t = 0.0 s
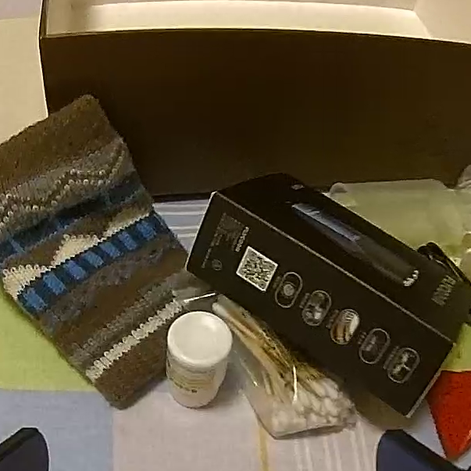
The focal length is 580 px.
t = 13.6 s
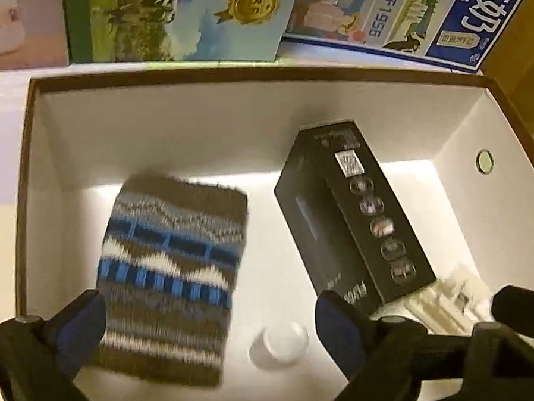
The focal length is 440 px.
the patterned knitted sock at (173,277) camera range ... 11.0in
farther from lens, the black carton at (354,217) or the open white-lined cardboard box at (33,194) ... the black carton
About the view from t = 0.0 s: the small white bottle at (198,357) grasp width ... 1.1in
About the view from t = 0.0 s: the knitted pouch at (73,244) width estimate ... 3.5in
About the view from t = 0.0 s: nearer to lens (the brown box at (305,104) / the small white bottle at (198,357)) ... the small white bottle
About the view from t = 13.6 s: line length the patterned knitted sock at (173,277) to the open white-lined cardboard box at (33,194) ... 4.2in
